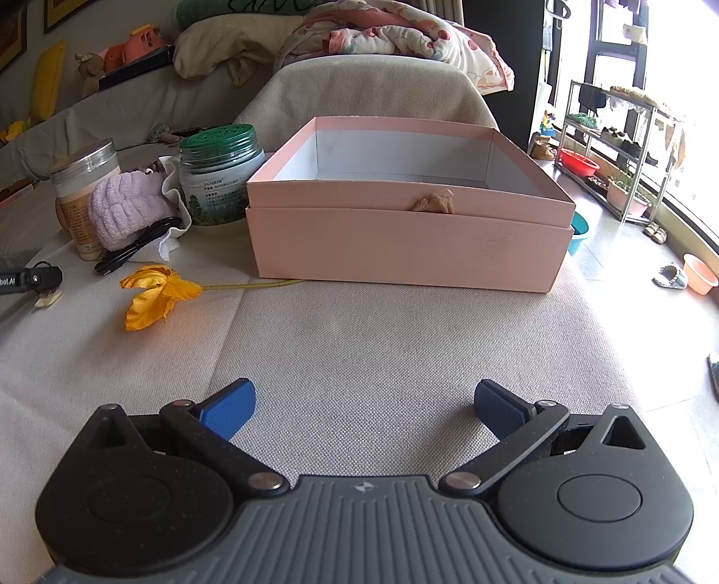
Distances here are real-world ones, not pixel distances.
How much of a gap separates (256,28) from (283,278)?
3.011ft

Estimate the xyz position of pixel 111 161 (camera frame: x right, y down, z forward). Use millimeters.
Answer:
(-230, -131, 224)

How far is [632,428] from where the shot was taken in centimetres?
6.4

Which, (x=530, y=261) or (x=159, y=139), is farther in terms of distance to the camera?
(x=159, y=139)

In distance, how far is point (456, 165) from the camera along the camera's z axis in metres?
0.339

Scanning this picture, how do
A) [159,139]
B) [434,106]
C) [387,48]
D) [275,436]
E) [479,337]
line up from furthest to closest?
[159,139] > [387,48] > [434,106] > [479,337] > [275,436]

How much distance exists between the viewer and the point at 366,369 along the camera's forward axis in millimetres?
167

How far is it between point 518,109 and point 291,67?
795mm

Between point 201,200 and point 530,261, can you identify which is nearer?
point 530,261

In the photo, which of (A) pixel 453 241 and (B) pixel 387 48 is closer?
(A) pixel 453 241

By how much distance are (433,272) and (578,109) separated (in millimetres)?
2741

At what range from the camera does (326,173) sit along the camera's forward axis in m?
0.353

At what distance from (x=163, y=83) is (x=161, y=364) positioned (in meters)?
1.121

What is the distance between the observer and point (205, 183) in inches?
8.92

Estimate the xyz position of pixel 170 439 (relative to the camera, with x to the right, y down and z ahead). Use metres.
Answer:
(-0.050, 0.035, 0.072)

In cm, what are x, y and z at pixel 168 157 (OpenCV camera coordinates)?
(-17.1, -12.9, 24.1)

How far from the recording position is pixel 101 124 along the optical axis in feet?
2.732

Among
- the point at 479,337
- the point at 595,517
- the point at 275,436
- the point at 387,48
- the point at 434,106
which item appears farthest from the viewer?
the point at 387,48

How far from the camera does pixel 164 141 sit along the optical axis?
0.828m

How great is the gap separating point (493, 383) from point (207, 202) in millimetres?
233

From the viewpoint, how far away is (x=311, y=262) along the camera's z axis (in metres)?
0.207

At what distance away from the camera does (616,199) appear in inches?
61.63

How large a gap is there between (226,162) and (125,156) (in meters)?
0.925
